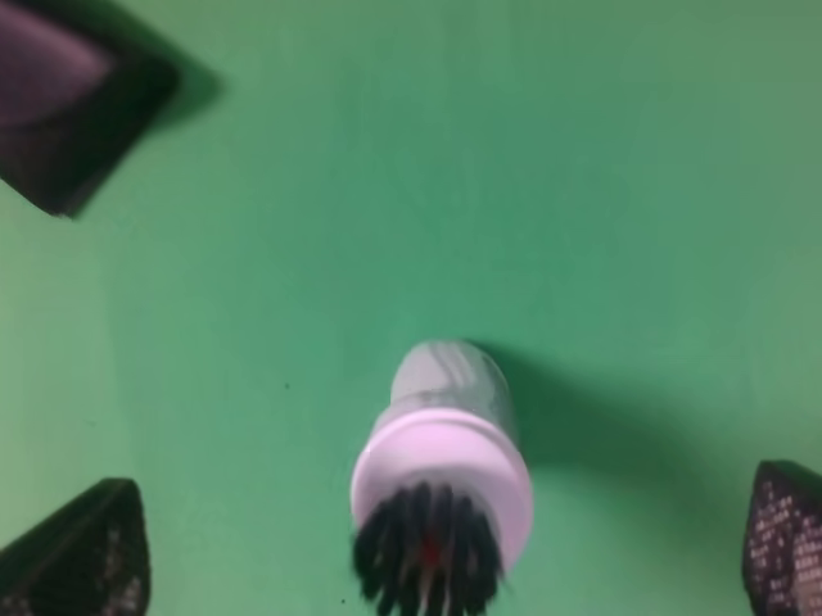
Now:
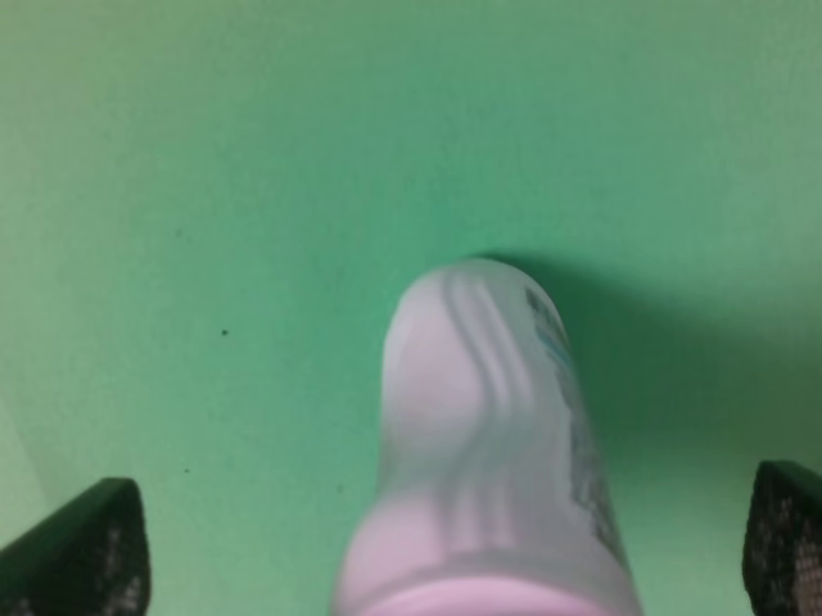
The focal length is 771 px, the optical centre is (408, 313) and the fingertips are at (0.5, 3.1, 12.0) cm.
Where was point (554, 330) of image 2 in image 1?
[501, 379]
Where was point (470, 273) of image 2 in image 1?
[452, 342]
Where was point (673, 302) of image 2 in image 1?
[580, 379]
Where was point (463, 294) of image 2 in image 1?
[446, 348]
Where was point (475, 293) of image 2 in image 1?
[451, 348]
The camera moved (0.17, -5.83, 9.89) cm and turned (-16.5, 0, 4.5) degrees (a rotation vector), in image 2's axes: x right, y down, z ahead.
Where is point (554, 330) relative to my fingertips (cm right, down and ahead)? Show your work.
Same point in image 1: (501, 379)
Lens distortion: small
With the camera's turn undone = (501, 379) rotated by (16.5, 0, -4.5) degrees = (499, 147)
Shift in y = 147 - 330 = -183 px
Pixels from centre = 147 - 313 = -166 px
Depth = (focal length * move down - pixels from centre * move ahead) / shift = (771 * (-5.83) - (-166) * 9.89) / (-183) = (-4494.93 - (-1641.74)) / (-183) = -2853.19 / (-183) = 15.6 cm
Right of the camera = (x - centre x) * depth / focal length = (554 - 408) * 15.6 / 771 = 3.0 cm
Down from the camera = (y - centre y) * depth / focal length = (330 - 313) * 15.6 / 771 = 0.3 cm
From the fingertips = (right, down, depth) - fingertips = (3.0, 0.3, 15.6) - (0.5, 3.1, 12.0) = (2.5, -2.8, 3.6) cm
Is that point where the fingertips would close? no
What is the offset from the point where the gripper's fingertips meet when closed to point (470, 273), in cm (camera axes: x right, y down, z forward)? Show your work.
Same point in image 1: (452, 342)
Lens distortion: small
With the camera's turn undone = (452, 342) rotated by (16.5, 0, -4.5) degrees = (447, 112)
Shift in y = 112 - 273 = -161 px
Pixels from centre = 112 - 313 = -201 px
Depth = (focal length * move down - pixels from centre * move ahead) / shift = (771 * (-5.83) - (-201) * 9.89) / (-161) = (-4494.93 - (-1987.89)) / (-161) = -2507.04 / (-161) = 15.6 cm
Right of the camera = (x - centre x) * depth / focal length = (470 - 408) * 15.6 / 771 = 1.3 cm
Down from the camera = (y - centre y) * depth / focal length = (273 - 313) * 15.6 / 771 = -0.8 cm
From the fingertips = (right, down, depth) - fingertips = (1.3, -0.8, 15.6) - (0.5, 3.1, 12.0) = (0.8, -3.9, 3.6) cm
Is that point where the fingertips would close? no
